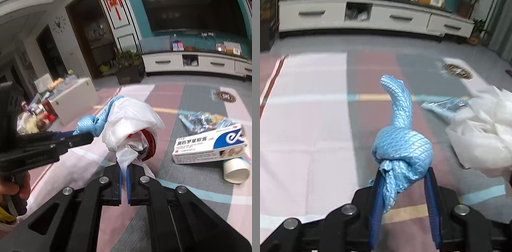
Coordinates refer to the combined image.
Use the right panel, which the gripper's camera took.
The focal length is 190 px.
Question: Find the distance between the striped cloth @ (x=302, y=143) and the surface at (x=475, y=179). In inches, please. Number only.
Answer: 9.7

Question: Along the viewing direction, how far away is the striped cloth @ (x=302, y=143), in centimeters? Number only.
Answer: 24.7

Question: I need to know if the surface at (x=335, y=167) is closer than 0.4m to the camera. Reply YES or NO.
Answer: YES

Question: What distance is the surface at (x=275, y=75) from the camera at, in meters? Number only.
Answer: 0.348

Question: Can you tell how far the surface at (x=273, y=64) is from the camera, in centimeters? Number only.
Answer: 37.9

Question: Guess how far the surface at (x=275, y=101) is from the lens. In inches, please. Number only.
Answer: 11.6

